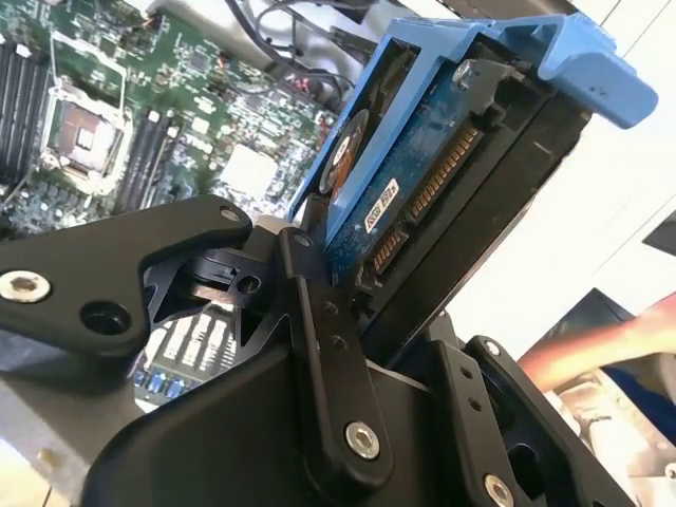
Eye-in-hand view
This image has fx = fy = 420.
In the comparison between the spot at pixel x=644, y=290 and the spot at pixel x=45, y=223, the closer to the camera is the spot at pixel x=45, y=223.
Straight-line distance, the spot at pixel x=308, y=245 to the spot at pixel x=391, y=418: 5.2 centimetres.
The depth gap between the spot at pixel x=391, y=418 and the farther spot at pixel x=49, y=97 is 31.4 centimetres.
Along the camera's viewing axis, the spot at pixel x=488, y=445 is 7.5 centimetres out.
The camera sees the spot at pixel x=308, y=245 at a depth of 11.3 centimetres.
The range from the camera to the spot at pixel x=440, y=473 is 7.2 centimetres.
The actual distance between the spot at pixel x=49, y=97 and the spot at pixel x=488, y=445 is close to 47.6 centimetres.
